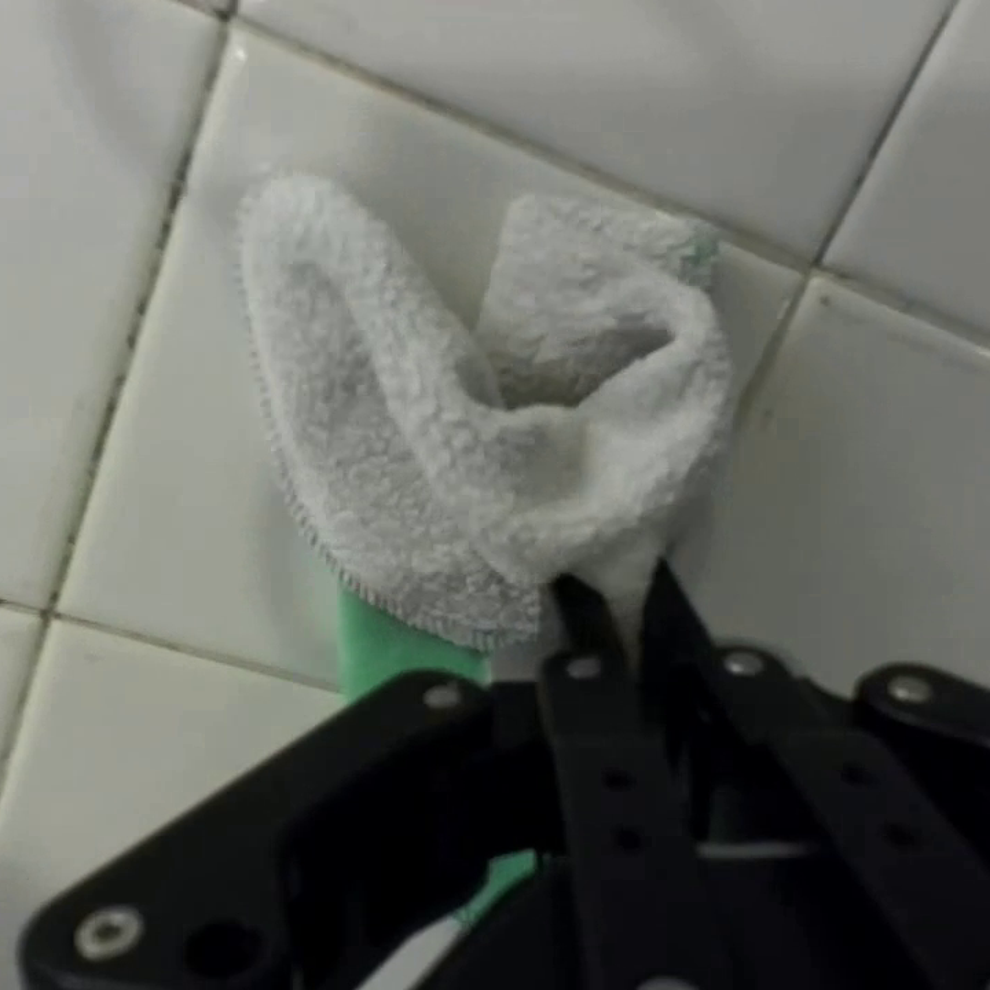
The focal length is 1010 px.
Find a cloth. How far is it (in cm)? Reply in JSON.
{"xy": [495, 448], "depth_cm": 15.8}
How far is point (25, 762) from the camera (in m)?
0.205
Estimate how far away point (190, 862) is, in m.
0.093
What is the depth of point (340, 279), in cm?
16.2
